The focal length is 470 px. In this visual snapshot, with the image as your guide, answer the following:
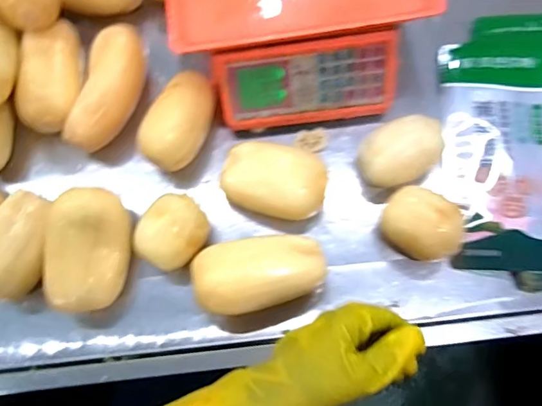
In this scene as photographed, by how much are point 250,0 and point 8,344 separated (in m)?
0.481

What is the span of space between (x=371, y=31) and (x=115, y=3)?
0.334m

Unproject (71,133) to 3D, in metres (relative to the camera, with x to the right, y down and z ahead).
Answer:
(-0.234, -0.081, 0.550)

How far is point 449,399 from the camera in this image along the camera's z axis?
1168 millimetres

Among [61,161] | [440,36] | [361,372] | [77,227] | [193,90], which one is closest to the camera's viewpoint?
[361,372]

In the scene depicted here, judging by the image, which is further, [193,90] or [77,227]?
[193,90]

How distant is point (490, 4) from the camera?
68.9 centimetres

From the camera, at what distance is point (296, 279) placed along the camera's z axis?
50.7cm

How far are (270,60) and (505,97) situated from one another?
0.289 meters

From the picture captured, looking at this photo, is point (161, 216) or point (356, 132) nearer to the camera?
point (161, 216)

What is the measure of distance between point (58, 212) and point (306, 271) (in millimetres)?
277

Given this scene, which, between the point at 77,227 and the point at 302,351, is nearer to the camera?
the point at 302,351

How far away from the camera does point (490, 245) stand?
53.4 cm

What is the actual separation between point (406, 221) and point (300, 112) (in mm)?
184

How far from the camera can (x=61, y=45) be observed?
591 mm

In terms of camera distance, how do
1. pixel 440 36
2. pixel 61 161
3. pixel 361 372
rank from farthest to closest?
pixel 440 36, pixel 61 161, pixel 361 372

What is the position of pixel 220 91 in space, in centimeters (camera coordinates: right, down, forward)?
(-6.0, -13.3, 55.7)

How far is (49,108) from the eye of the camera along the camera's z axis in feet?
1.855

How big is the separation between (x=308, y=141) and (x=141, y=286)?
10.72 inches

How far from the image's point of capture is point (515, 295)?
0.522m

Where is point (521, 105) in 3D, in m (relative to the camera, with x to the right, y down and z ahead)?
(0.304, -0.118, 0.566)

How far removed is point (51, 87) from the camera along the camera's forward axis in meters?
0.571

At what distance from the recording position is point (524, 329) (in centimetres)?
49.4
